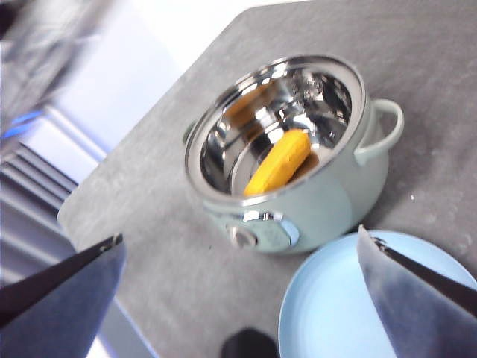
I'm curious how wide the steamer is. A rough figure will do. Tell me briefly.
Width-wise, the steamer comes in at 9 inches.
Find the depth of the yellow-orange corn. A rough figure will do. Tell me briefly.
From the lens, the yellow-orange corn is about 17 inches away.
